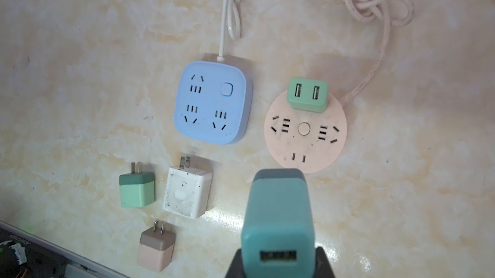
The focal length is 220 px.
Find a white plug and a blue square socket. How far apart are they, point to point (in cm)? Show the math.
White plug: pixel (187, 191), depth ≈ 29.0 cm
Blue square socket: pixel (212, 102), depth ≈ 28.4 cm
Difference in the image plane ≈ 11.6 cm
Depth difference = 29.0 − 28.4 = 0.6 cm
Distance = √(difference in the image plane² + depth difference²) = √(11.6² + 0.6²) = 11.6 cm
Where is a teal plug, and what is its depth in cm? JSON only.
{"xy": [278, 222], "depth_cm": 7.3}
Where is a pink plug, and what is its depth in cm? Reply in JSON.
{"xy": [155, 250], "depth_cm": 30.3}
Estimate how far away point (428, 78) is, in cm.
26.4
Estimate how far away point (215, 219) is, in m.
0.32
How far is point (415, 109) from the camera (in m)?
0.27
